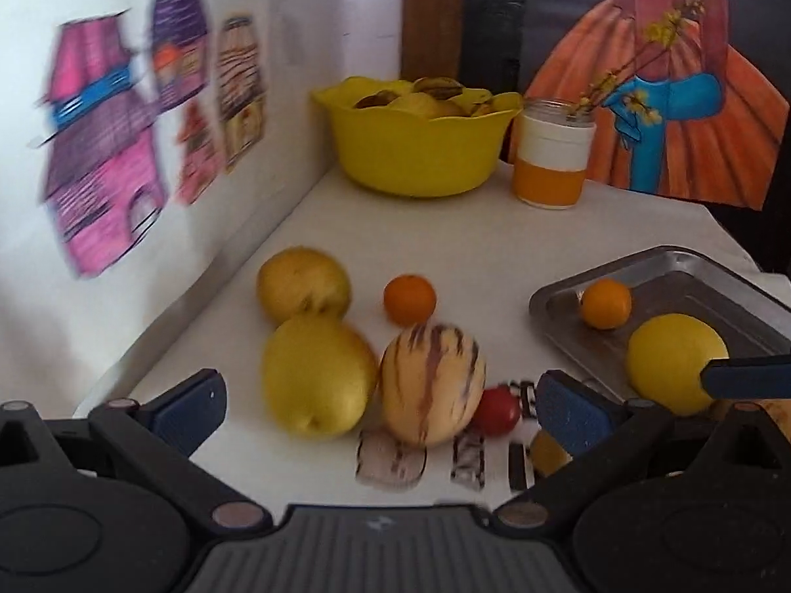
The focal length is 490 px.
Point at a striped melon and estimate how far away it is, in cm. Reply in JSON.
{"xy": [433, 368], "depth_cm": 19.8}
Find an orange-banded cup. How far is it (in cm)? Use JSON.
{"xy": [553, 149], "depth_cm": 45.5}
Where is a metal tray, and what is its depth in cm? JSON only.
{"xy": [670, 279], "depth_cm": 35.4}
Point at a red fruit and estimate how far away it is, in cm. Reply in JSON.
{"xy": [495, 418], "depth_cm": 21.6}
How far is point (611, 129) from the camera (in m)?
0.783
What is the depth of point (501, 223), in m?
0.449
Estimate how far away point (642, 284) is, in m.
0.349
